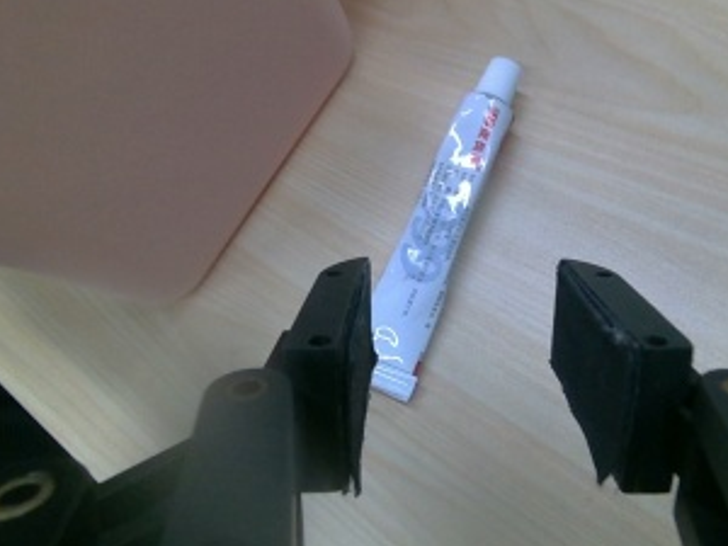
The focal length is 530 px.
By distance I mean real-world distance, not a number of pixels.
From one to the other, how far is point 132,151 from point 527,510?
0.167 m

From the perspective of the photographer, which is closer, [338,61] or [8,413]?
[338,61]

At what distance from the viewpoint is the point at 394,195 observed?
20.9 centimetres

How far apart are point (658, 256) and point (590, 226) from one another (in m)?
0.025

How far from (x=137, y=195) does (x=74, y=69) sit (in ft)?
0.150

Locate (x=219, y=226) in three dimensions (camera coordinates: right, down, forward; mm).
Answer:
(-57, -18, 216)

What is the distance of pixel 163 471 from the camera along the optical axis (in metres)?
0.065

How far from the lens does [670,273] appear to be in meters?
0.168

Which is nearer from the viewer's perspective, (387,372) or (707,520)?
(707,520)

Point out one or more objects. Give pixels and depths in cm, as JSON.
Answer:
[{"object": "white tube", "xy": [442, 219], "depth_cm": 18.4}]

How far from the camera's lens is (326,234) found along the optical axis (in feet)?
0.704

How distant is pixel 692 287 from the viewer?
0.540 ft

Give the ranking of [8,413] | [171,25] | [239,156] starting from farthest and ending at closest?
1. [8,413]
2. [239,156]
3. [171,25]

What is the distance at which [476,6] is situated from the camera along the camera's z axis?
219 mm

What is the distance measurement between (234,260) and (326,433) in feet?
0.519

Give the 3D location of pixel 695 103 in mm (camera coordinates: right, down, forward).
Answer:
(120, -62, 178)

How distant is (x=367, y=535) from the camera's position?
180 mm

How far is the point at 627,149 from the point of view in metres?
0.183
